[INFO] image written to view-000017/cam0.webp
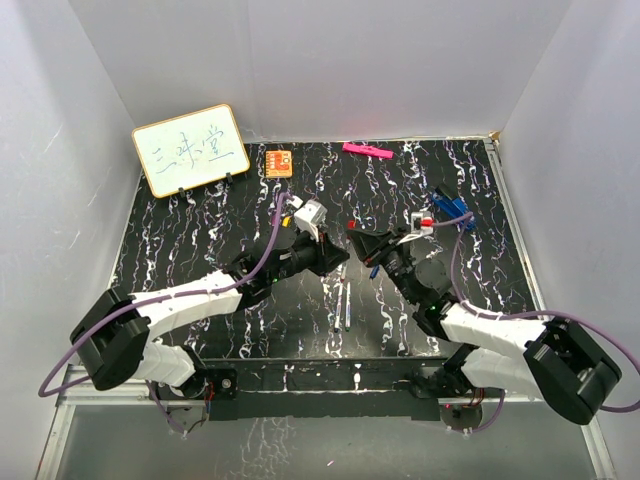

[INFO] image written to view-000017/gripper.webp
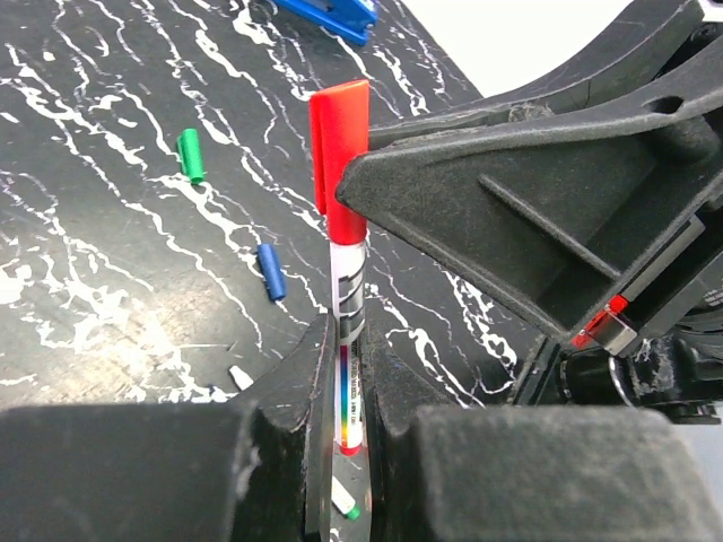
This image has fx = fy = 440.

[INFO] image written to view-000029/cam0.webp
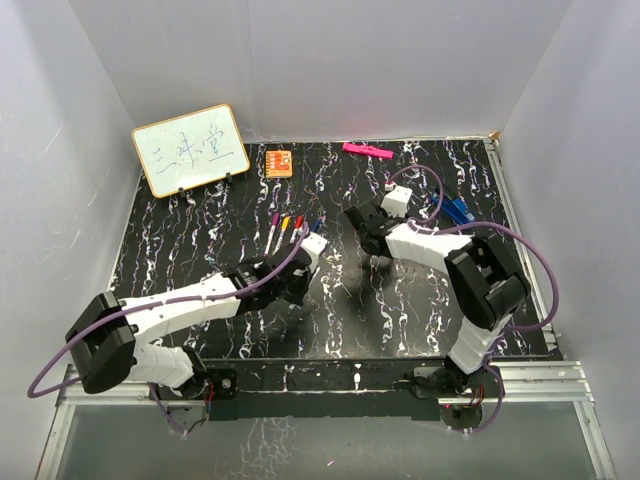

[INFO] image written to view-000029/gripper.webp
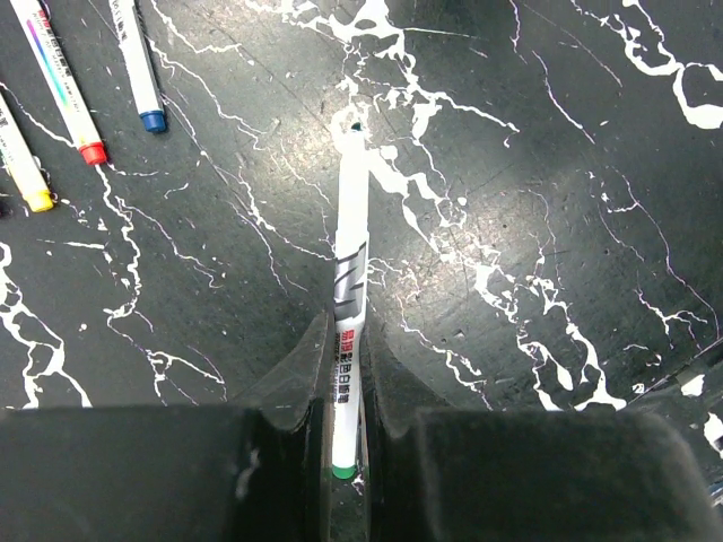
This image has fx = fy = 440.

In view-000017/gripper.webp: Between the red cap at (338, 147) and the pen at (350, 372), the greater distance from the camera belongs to the pen.
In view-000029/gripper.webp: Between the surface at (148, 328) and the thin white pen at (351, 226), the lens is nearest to the thin white pen at (351, 226).
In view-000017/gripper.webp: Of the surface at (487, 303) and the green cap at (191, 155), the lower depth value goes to the green cap at (191, 155).
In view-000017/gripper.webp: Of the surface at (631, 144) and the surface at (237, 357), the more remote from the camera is the surface at (237, 357).
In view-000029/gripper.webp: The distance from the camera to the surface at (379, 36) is 8 inches.
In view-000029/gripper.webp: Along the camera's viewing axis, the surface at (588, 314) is 9 inches out.
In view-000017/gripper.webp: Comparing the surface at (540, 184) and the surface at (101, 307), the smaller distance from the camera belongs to the surface at (540, 184).
